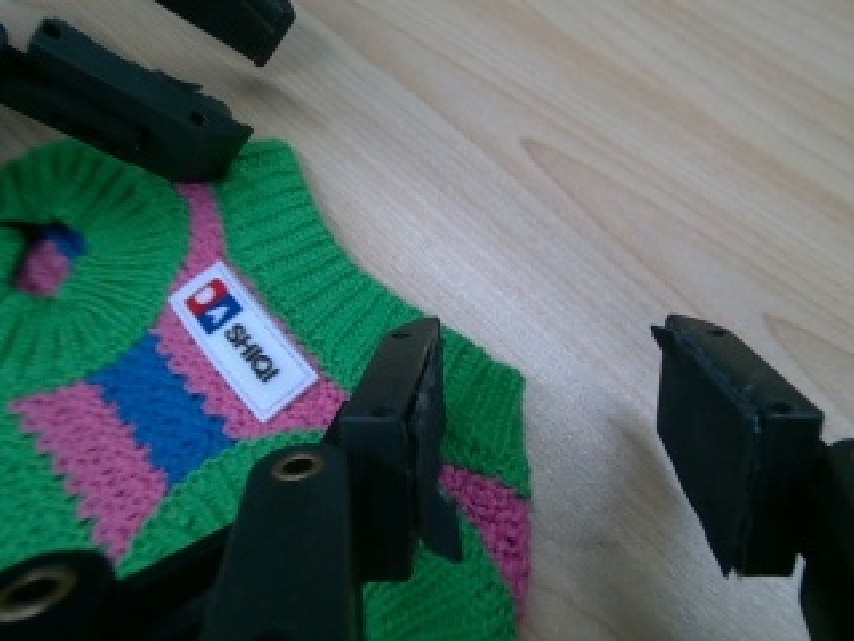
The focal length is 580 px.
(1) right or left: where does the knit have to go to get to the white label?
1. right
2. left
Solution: 1.
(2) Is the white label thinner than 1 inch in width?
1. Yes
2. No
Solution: 1.
